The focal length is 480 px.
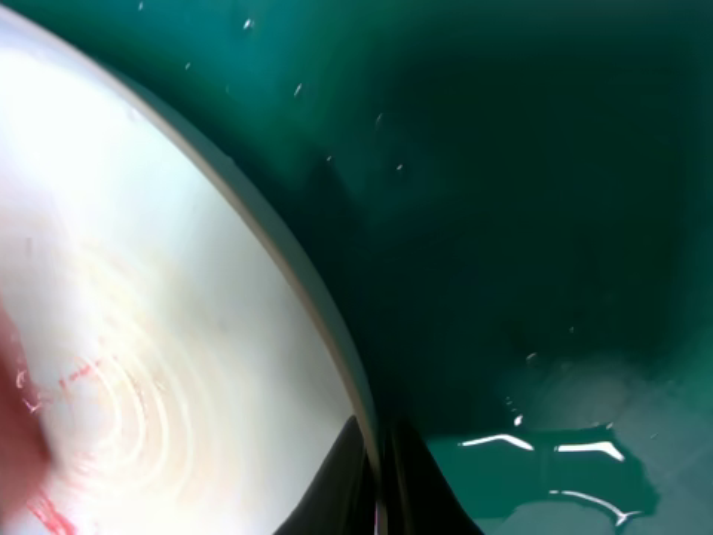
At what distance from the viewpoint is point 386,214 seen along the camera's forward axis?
85mm

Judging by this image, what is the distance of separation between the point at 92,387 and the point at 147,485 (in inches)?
1.09

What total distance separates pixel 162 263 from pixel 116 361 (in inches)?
1.17

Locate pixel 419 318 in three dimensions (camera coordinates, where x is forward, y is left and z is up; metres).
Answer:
(0.090, -0.012, -0.010)

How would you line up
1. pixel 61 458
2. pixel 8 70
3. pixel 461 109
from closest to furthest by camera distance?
pixel 461 109, pixel 8 70, pixel 61 458

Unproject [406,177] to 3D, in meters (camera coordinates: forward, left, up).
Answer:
(0.082, -0.009, 0.015)

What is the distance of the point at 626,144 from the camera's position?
0.07 metres

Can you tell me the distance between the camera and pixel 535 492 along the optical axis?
96mm

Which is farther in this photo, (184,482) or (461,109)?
(184,482)

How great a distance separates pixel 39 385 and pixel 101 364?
2.3 centimetres

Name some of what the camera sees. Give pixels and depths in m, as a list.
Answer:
- teal tray [578, 223]: 0.075 m
- small puddle [560, 445]: 0.090 m
- plate [131, 297]: 0.104 m

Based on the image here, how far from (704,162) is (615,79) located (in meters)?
0.02

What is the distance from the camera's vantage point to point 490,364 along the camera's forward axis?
0.291 feet

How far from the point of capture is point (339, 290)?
92mm

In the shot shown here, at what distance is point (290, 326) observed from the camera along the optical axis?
0.10m

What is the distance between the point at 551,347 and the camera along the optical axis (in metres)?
0.08

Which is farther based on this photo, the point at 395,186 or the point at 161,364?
the point at 161,364

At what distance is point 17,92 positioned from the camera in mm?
97
